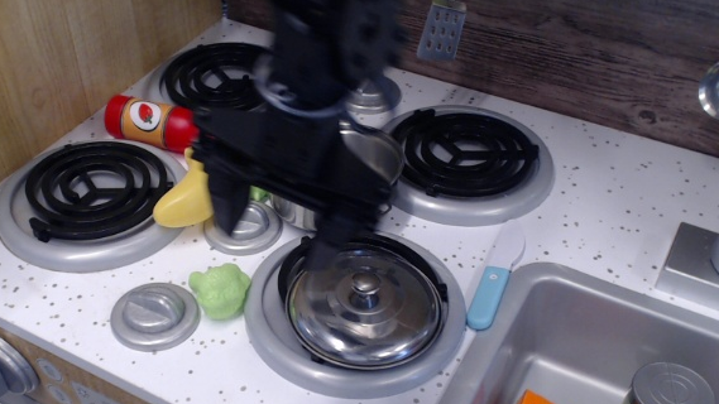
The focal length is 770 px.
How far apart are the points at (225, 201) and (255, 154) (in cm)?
3.8
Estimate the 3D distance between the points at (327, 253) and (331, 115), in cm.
8.6
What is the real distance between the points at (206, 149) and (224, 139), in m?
0.02
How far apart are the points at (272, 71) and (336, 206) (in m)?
0.07
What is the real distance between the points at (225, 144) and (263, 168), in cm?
2.1
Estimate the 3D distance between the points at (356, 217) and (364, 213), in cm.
0.4
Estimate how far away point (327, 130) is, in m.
0.34
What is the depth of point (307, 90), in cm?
30.5
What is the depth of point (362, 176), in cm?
35.7
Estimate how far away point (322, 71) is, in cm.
29.8
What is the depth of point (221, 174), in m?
0.37
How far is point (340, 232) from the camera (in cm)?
36.6
